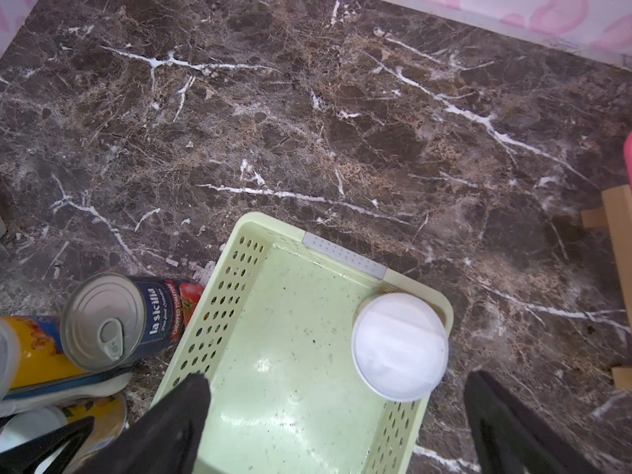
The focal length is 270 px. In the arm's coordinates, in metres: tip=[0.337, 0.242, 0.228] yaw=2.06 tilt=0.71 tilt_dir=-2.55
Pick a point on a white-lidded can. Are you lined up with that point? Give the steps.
White-lidded can: pixel (401, 349)
Spot straight below the gripper: (350, 333)
Error right in the picture ≈ 0.038 m
Error up in the picture ≈ 0.001 m
Picture right, in the arm's axes = (cos(yaw), sin(yaw)) = (cos(2.06), sin(2.06)) = (-0.470, 0.883)
Picture up, in the arm's axes = (-sin(yaw), cos(yaw)) = (-0.883, -0.470)
Move = error right × picture right + error up × picture up = 0.038 × (-0.470, 0.883) + 0.001 × (-0.883, -0.470) = (-0.019, 0.033) m
Goal = tip + move = (0.337, 0.242) + (-0.019, 0.033) = (0.318, 0.275) m
Distance to move = √((-0.019)² + 0.033²) = 0.038 m
Lined up (within 0.02 m)? 0.038 ≥ 0.02, so no
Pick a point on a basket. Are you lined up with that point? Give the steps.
Basket: pixel (295, 415)
Spot straight below the gripper: (350, 333)
Error right in the picture ≈ -0.060 m
Error up in the picture ≈ -0.081 m
Picture right, in the arm's axes = (cos(yaw), sin(yaw)) = (cos(2.06), sin(2.06)) = (-0.470, 0.883)
Picture up, in the arm's axes = (-sin(yaw), cos(yaw)) = (-0.883, -0.470)
Move = error right × picture right + error up × picture up = -0.060 × (-0.470, 0.883) + (-0.081) × (-0.883, -0.470) = (0.100, -0.015) m
Goal = tip + move = (0.337, 0.242) + (0.100, -0.015) = (0.437, 0.227) m
Distance to move = √(0.100² + (-0.015)²) = 0.101 m
Lined up (within 0.02 m)? 0.101 ≥ 0.02, so no
